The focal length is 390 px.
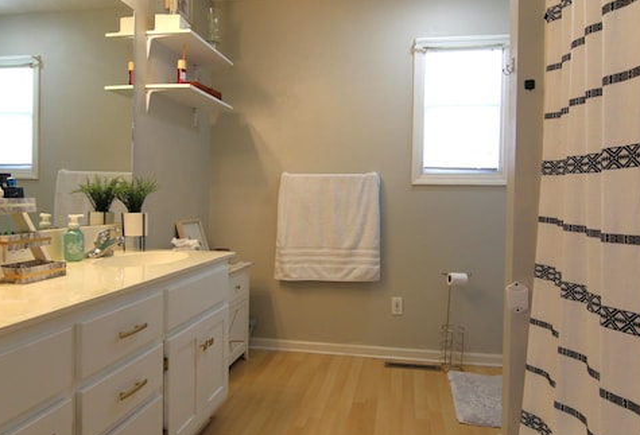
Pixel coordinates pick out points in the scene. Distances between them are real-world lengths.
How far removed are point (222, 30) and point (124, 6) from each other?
1007 millimetres

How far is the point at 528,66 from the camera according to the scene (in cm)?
151

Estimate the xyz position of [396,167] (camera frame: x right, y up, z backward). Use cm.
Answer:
(53, 35, -270)

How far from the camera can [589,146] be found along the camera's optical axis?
3.58 feet

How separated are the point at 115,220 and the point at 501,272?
2322mm

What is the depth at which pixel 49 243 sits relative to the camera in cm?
138

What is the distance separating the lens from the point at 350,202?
268 centimetres

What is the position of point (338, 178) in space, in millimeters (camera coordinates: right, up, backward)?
(130, 270, -2692)

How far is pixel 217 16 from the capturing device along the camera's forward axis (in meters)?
2.67

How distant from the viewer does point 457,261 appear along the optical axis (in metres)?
2.65

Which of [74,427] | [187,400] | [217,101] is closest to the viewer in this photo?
[74,427]

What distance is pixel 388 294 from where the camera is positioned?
2746mm

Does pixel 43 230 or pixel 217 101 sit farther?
pixel 217 101

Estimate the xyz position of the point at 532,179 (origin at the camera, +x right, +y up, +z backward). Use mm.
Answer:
(840, 150, -1531)

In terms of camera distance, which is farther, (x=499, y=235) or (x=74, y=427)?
(x=499, y=235)

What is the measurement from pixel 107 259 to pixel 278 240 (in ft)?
4.01

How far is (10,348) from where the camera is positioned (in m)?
0.87

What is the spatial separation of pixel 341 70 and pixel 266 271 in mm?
1529

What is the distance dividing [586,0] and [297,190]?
76.5 inches

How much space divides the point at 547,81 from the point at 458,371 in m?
1.89

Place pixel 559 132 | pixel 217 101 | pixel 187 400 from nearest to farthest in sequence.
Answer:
pixel 559 132, pixel 187 400, pixel 217 101

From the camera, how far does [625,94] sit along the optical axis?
3.10 feet

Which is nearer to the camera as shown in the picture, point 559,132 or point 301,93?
point 559,132
